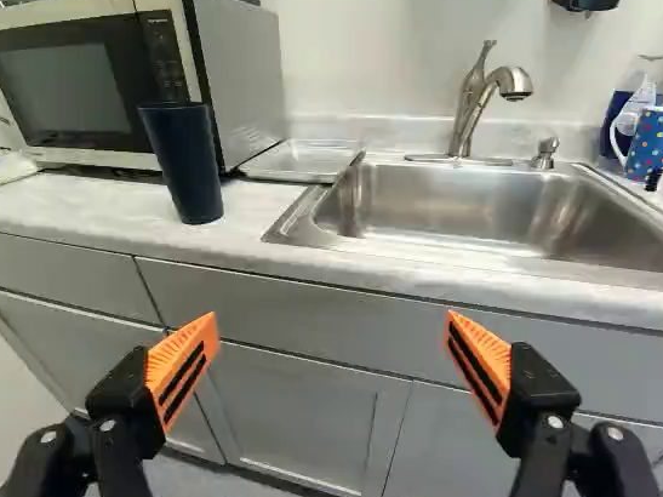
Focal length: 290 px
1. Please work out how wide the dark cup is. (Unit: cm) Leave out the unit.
7.4
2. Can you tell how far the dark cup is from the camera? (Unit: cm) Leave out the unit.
38.0
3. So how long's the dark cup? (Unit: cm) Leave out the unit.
17.0
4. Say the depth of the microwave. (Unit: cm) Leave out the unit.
51.4
